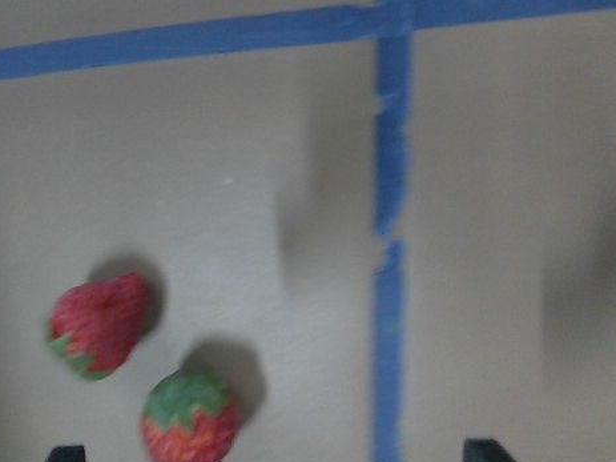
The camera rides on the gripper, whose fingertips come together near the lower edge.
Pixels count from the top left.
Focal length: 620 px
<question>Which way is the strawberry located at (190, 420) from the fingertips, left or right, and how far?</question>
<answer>2.3 cm left.</answer>
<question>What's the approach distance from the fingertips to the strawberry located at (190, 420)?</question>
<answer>That'd be 4.0 cm.</answer>
